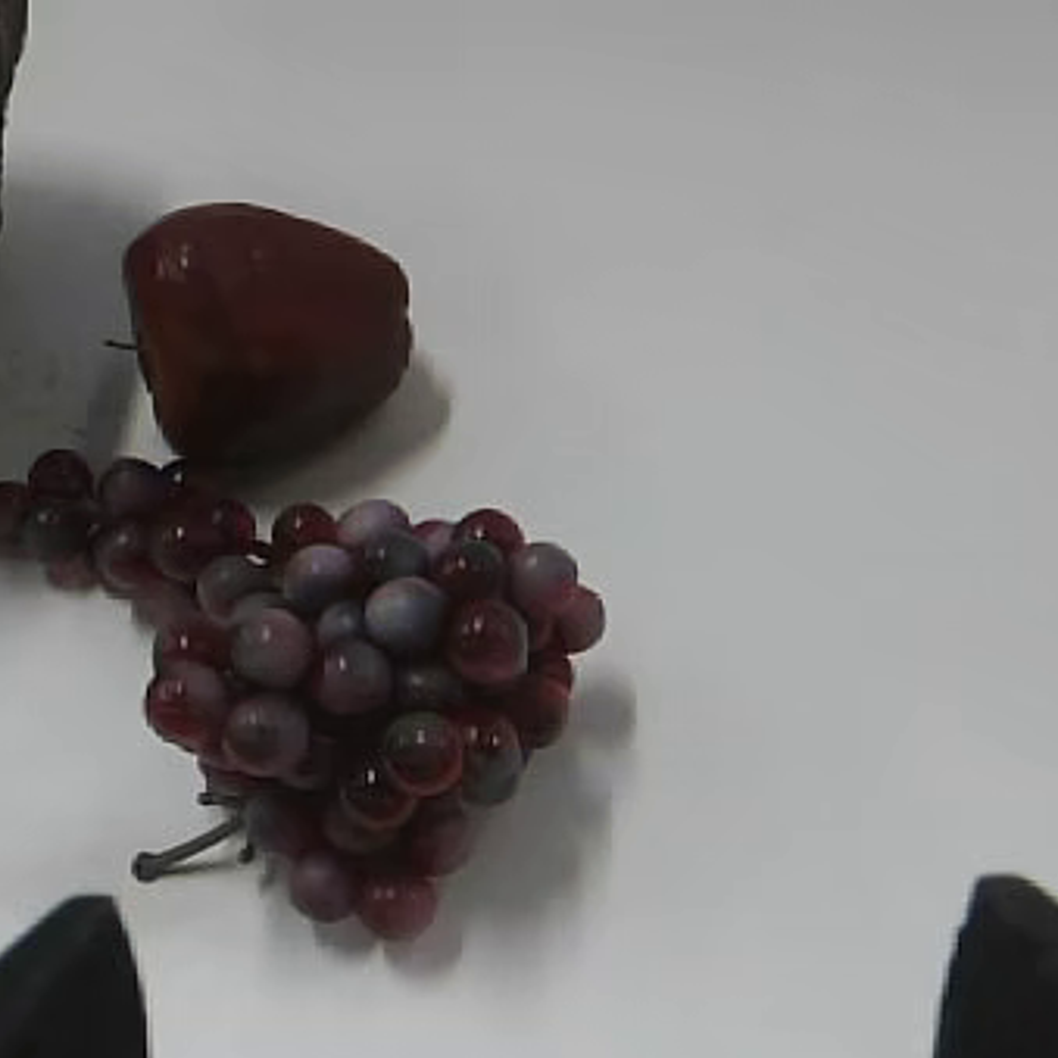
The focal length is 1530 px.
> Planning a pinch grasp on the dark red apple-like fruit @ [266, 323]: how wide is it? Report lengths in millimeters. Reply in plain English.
Measured across, the dark red apple-like fruit @ [266, 323] comes to 82mm.
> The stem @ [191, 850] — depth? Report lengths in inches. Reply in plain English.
The stem @ [191, 850] is at a depth of 15.2in.
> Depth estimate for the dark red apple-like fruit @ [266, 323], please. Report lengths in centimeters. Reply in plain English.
The distance from the camera to the dark red apple-like fruit @ [266, 323] is 43.4cm.
